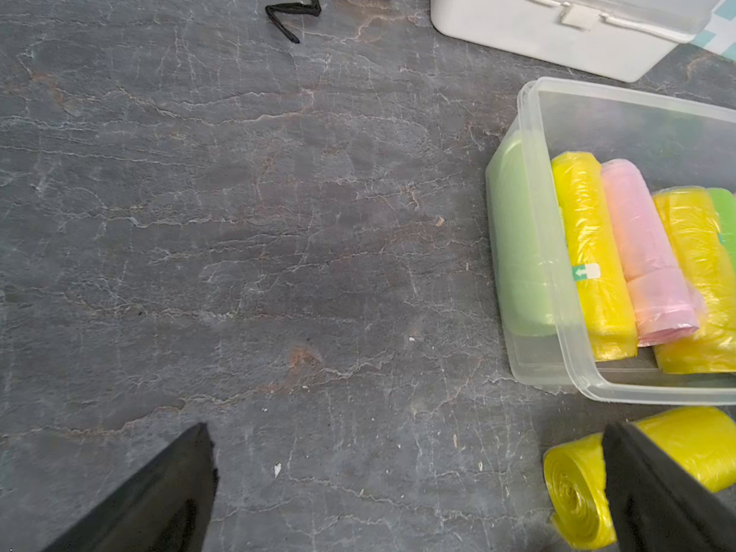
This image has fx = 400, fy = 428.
<question>Is the yellow roll at column 597, row 268 rightward of where the gripper currently is? Write 1 for yes and 0 for no.</question>
<answer>1</answer>
<question>What is the distance between the camera and the green roll at column 735, row 234?</question>
<answer>32.9 centimetres</answer>
<question>So is the green roll at column 735, row 234 left of the fingers, or right of them?</question>
<answer>right</answer>
<question>Tell me the distance from the viewpoint to the yellow roll at column 597, row 268.</question>
<answer>27.9 centimetres</answer>
